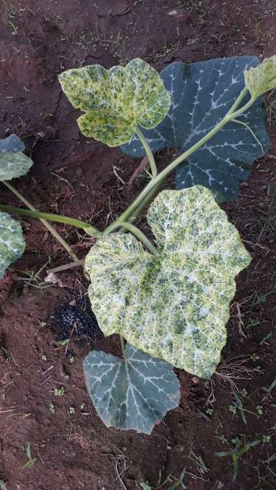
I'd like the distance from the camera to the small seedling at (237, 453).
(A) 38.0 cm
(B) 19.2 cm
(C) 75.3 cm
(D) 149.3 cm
C

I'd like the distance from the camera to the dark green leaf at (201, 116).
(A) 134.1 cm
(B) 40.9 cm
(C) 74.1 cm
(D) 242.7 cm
C

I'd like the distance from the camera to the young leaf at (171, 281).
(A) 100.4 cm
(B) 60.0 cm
B

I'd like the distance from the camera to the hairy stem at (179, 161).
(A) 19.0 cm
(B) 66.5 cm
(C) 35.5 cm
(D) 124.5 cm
B

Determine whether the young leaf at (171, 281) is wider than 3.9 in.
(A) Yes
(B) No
A

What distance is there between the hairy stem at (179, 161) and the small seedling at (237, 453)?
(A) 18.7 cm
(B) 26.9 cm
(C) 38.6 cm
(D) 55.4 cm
C

